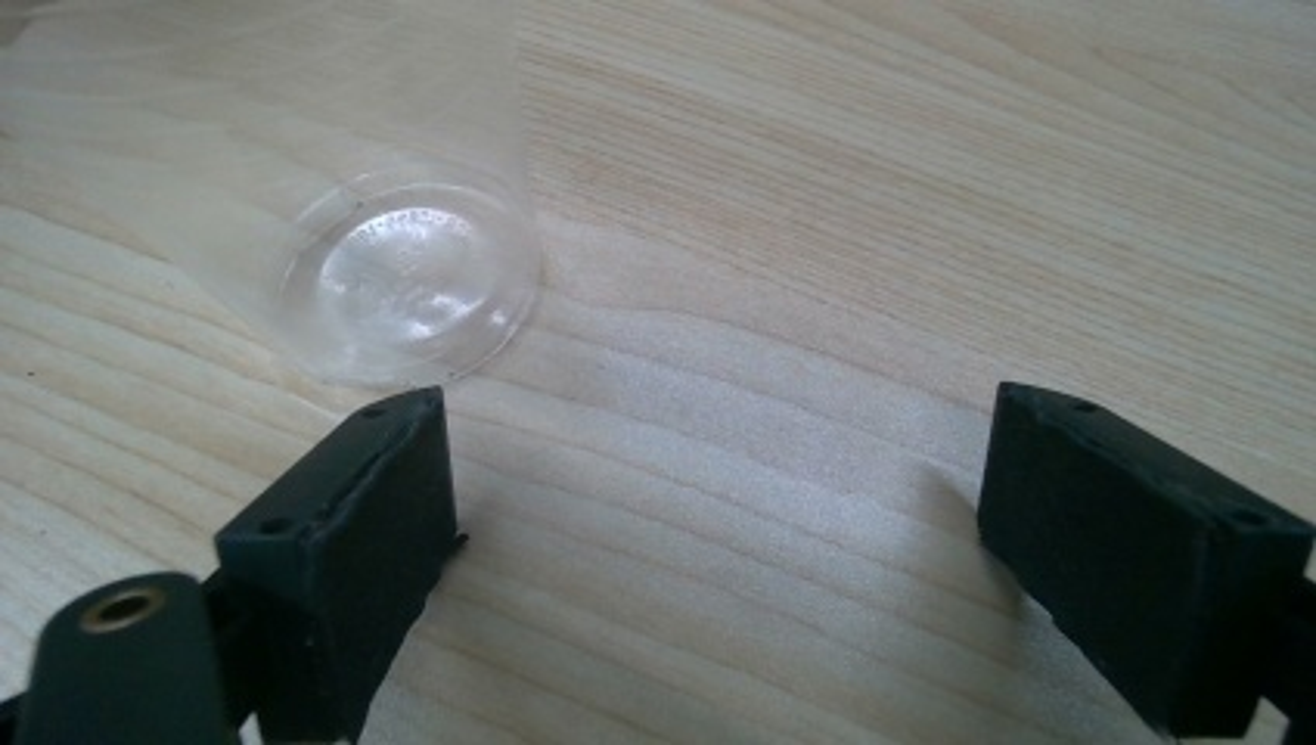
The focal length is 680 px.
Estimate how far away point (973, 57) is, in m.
0.15
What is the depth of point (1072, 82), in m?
0.15
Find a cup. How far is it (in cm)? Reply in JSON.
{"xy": [287, 135], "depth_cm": 14.2}
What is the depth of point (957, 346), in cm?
11.8
